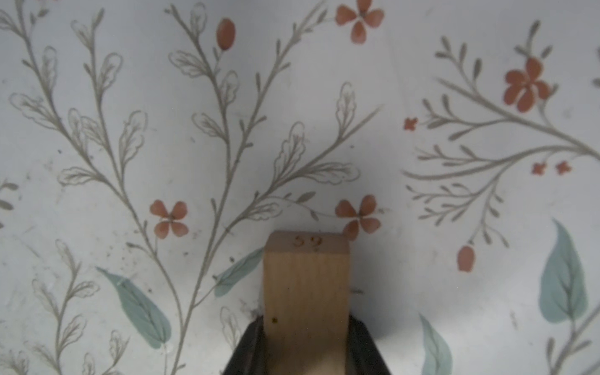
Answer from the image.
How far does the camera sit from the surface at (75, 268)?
106 millimetres.
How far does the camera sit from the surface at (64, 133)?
95 millimetres.
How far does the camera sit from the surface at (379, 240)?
90 millimetres.
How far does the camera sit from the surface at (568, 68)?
73 millimetres.
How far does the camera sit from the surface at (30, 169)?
99 millimetres.
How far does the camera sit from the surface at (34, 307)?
112 millimetres.
